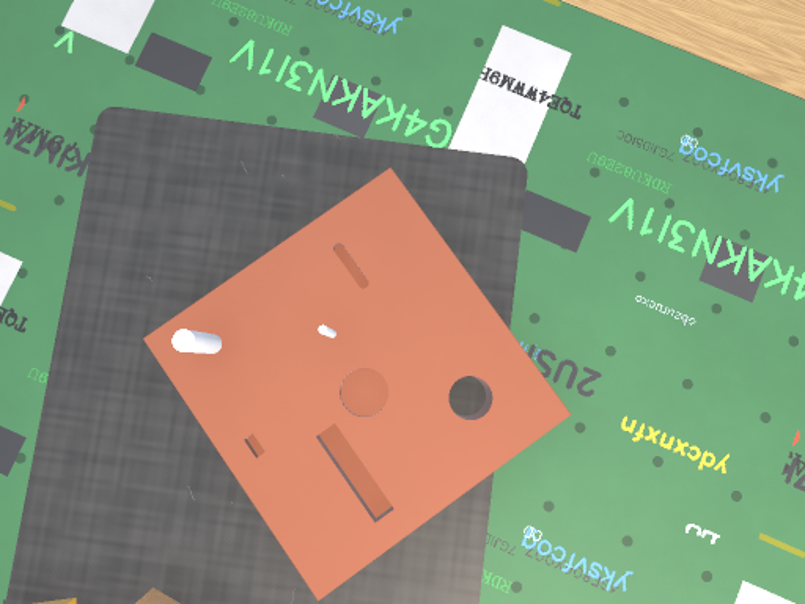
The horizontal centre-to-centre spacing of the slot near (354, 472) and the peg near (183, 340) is 11 cm.
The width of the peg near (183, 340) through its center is 1 cm.
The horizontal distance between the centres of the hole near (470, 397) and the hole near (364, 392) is 6 cm.
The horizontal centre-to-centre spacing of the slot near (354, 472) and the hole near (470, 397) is 8 cm.
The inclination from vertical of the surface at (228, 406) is 90°.
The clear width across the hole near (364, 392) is 3 cm.
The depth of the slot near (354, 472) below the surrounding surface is 1 cm.
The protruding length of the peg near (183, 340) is 5 cm.
